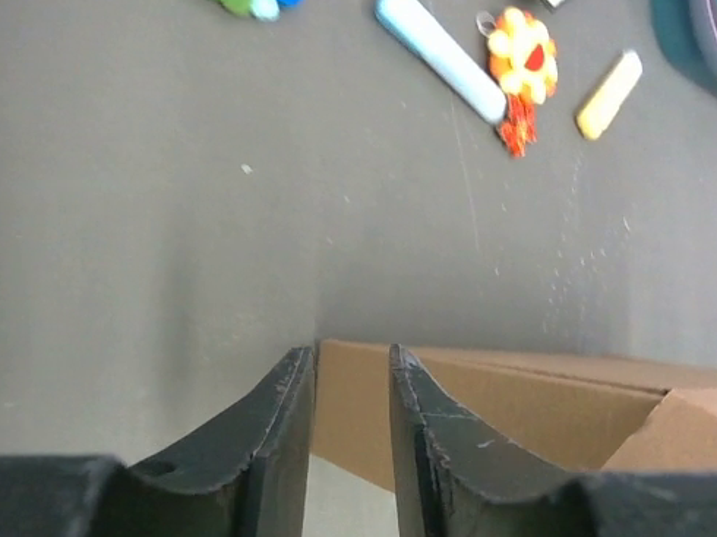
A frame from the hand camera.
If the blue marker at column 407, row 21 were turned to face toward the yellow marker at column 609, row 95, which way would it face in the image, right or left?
right
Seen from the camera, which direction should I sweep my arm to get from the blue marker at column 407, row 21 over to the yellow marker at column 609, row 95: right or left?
right
